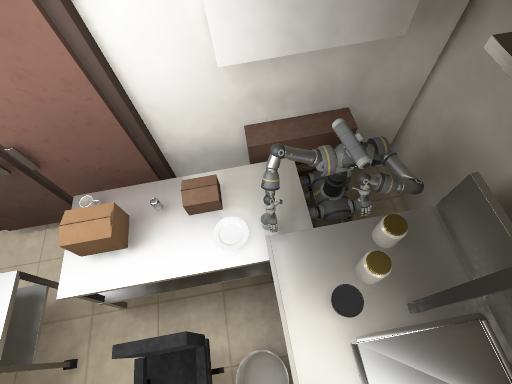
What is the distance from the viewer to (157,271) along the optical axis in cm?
195.1

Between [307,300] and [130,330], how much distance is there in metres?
1.765

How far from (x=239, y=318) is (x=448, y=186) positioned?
6.806ft

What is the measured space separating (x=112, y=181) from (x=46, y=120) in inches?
30.38

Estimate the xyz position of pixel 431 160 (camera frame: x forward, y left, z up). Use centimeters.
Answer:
(243.1, -149.5, 26.8)

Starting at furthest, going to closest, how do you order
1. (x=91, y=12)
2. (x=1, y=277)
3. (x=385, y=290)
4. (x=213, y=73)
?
1. (x=1, y=277)
2. (x=213, y=73)
3. (x=385, y=290)
4. (x=91, y=12)

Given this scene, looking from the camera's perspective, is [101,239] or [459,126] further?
[459,126]

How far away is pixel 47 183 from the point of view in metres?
2.453

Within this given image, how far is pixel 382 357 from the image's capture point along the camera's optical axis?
5.157ft

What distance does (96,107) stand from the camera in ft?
5.907

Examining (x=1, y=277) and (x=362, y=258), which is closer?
(x=362, y=258)

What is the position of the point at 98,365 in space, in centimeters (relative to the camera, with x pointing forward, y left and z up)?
(245.7, 135.6, -149.4)

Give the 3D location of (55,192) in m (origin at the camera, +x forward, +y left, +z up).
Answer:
(2.536, 1.781, -0.004)

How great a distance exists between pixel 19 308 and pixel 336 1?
306.4 cm

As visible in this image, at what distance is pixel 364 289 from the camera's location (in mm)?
1755

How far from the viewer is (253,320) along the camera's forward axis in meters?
2.541

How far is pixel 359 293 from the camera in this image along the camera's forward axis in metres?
1.673

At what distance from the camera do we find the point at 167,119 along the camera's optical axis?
2.197 metres

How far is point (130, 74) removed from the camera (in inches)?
71.59

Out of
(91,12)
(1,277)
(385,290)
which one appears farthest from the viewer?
(1,277)

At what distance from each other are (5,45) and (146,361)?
196.8cm

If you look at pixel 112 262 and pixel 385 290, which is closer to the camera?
pixel 385 290

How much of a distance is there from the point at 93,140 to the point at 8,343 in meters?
1.663
